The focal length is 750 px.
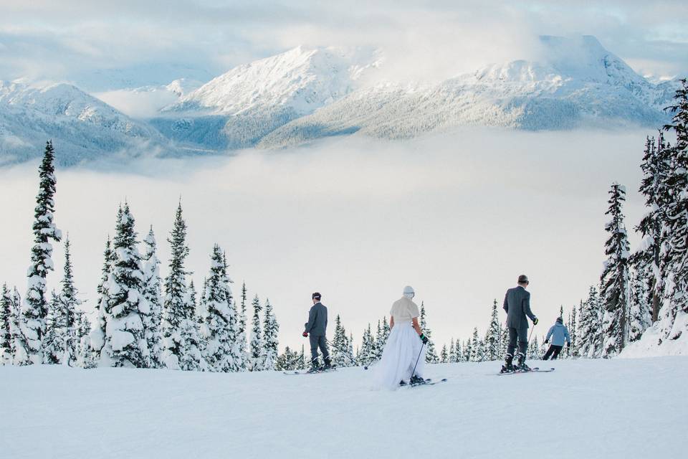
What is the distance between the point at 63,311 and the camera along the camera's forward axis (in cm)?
6519

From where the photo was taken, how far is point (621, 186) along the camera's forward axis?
49.5 m

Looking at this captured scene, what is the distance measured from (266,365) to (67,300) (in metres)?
21.5

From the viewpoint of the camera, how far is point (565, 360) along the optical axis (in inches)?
1070

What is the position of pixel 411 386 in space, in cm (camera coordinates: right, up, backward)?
(165, -387, -1848)

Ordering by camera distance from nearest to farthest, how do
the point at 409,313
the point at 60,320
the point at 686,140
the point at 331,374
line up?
the point at 409,313 < the point at 331,374 < the point at 686,140 < the point at 60,320

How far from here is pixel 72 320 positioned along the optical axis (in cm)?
6612

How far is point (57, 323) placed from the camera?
68188mm

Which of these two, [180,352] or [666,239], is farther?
[180,352]

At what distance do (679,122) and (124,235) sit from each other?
1202 inches

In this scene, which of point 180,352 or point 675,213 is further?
point 180,352

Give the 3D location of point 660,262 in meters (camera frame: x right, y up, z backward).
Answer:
(17.56, -1.85, -41.53)

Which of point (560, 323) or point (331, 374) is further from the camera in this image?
point (560, 323)

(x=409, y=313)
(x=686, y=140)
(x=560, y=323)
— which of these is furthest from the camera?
(x=686, y=140)

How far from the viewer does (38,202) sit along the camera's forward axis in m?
42.2

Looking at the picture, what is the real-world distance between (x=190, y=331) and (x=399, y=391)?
120 ft

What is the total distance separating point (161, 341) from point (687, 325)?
3195 centimetres

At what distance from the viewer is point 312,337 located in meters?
24.3

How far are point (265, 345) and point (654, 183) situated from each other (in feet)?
149

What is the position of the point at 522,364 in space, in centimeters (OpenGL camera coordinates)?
(487, -369, -2045)

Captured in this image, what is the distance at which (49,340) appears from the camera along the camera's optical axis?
2680 inches

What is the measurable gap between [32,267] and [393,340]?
98.1 ft

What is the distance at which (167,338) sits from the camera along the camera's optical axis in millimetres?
51094
